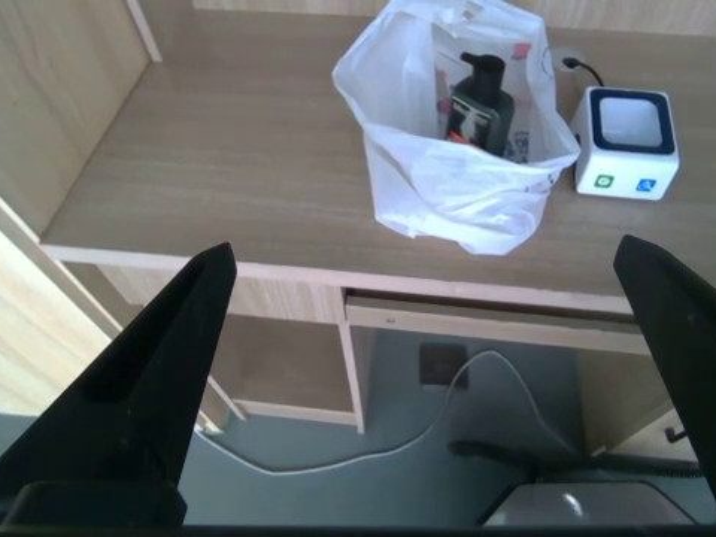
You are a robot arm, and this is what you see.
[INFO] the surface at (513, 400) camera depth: 110.2cm
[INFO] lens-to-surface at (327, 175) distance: 56.5cm
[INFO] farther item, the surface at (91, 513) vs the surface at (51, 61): the surface at (51, 61)
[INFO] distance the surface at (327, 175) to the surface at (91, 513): 51.7cm
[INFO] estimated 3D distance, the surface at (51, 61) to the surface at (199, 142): 16.1cm
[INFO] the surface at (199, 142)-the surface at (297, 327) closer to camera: the surface at (199, 142)
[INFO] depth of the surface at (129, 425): 8.1cm
